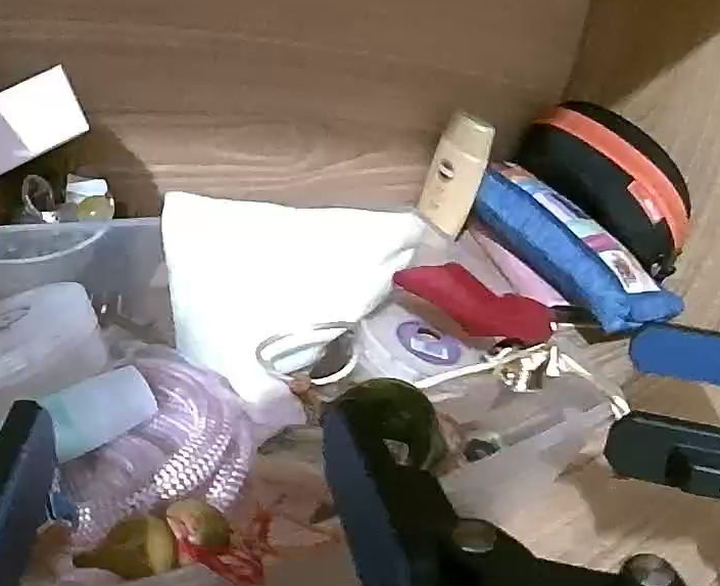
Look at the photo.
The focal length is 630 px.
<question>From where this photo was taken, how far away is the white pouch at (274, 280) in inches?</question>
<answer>9.2</answer>
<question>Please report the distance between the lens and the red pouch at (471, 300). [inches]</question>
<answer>9.3</answer>
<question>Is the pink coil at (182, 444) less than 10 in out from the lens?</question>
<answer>yes</answer>
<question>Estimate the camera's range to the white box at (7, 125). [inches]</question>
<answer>9.1</answer>
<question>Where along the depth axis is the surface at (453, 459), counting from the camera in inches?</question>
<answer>7.5</answer>
